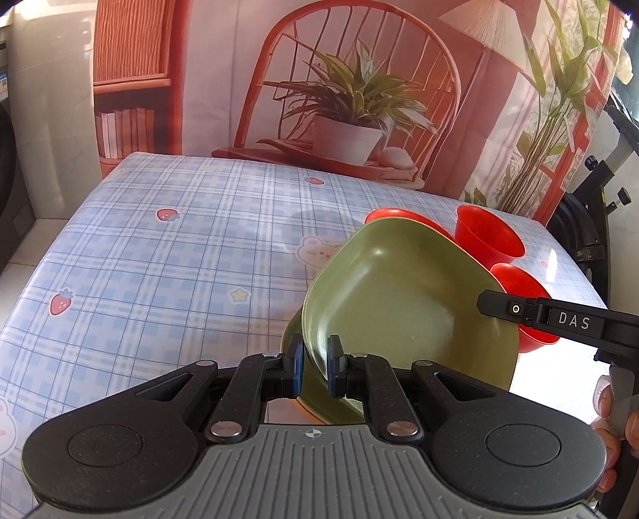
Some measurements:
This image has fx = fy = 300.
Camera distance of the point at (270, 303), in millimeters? It's roughly 256 mm from the lens.
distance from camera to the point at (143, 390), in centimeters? Close to 7.0 cm.
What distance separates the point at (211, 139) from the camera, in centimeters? It's about 51.1 cm away.
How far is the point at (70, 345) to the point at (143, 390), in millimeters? Roughly 180 mm.
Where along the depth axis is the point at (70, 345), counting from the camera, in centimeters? Roughly 17.3 cm.
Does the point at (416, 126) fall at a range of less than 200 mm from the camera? nope
